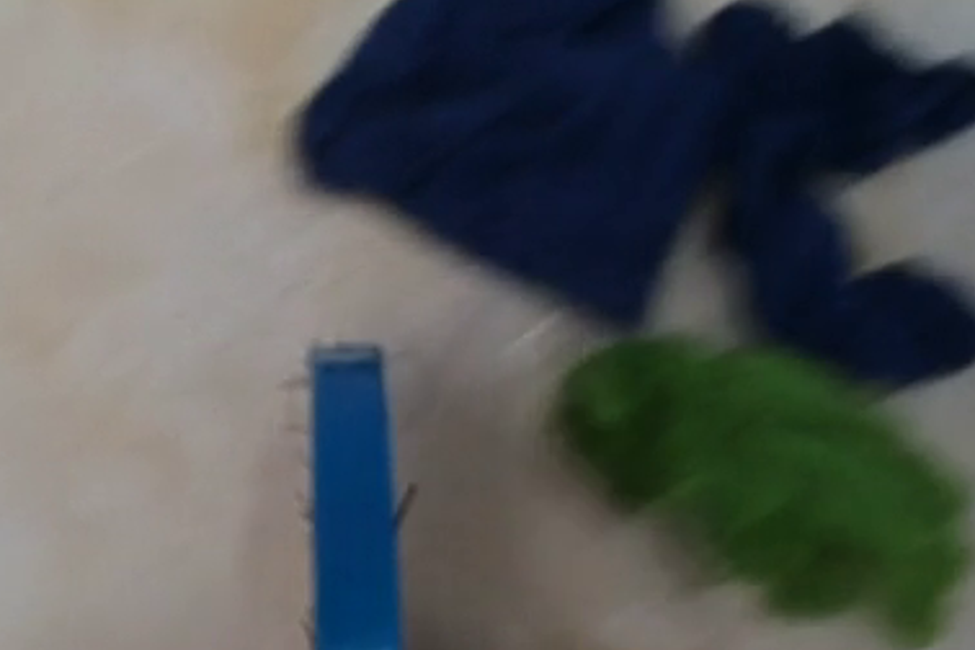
Can I get the width of the green wad @ (x=769, y=478)?
=> Approx. 0.036 m
Tell me the distance from the camera to the navy wad @ (x=563, y=107).
=> Approx. 0.193 m
Give an estimate of the distance between the green wad @ (x=769, y=478) and the navy wad @ (x=563, y=107).
=> Approx. 0.065 m
